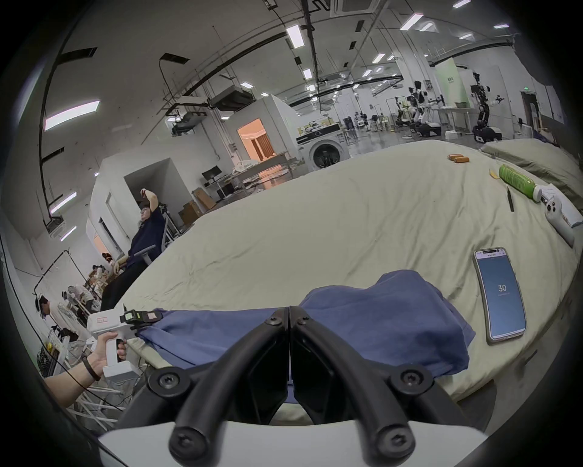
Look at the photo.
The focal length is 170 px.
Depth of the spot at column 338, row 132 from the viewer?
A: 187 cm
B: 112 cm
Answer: A: 187 cm
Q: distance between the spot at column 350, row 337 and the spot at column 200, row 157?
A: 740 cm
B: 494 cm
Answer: A: 740 cm
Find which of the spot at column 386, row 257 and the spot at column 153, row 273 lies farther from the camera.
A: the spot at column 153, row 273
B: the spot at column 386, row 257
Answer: A: the spot at column 153, row 273
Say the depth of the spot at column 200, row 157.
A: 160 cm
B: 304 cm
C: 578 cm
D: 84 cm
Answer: C: 578 cm
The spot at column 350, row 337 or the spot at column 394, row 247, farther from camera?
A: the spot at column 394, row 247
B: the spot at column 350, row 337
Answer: A: the spot at column 394, row 247
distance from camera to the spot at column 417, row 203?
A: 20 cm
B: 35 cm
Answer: B: 35 cm
